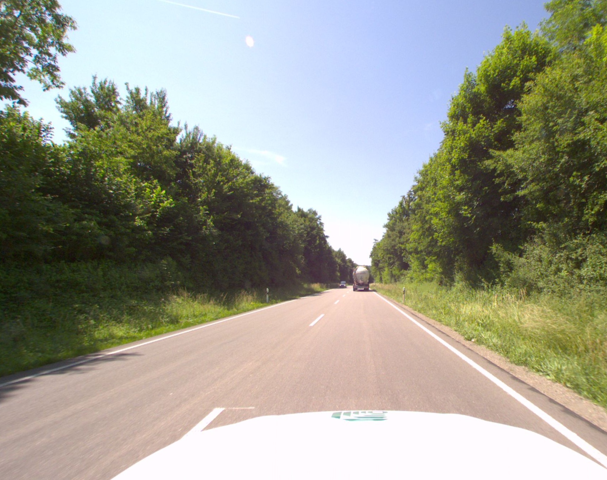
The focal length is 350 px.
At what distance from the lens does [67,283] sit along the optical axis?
561 inches

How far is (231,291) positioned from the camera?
29151 millimetres

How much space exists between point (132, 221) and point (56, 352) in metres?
11.9

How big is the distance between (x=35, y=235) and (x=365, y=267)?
43256mm

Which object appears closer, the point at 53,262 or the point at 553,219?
the point at 553,219

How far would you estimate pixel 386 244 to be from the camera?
57.6 m

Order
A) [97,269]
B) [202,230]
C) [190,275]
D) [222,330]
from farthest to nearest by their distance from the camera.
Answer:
1. [202,230]
2. [190,275]
3. [97,269]
4. [222,330]

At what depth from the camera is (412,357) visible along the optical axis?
6395 mm

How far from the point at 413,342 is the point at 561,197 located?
9.47 m

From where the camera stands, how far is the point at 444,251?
93.1 ft

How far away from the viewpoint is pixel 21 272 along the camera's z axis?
12.9 metres

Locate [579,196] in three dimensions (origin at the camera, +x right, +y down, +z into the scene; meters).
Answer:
(10.08, -1.62, 11.57)

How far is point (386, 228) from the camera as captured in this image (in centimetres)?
5961

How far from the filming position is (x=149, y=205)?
2375cm

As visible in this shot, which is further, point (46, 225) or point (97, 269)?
point (97, 269)

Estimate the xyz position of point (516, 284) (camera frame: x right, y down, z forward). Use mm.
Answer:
(9602, 1937, 14292)

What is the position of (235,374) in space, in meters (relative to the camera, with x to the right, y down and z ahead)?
(-1.12, 2.25, 5.90)

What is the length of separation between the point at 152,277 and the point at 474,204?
1690 centimetres

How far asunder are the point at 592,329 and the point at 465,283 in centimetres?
1489

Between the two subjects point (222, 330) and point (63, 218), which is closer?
point (222, 330)

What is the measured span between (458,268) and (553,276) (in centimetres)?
1210

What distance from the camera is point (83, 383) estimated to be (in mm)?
5804

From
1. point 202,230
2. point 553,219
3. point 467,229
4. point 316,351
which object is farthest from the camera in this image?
point 202,230
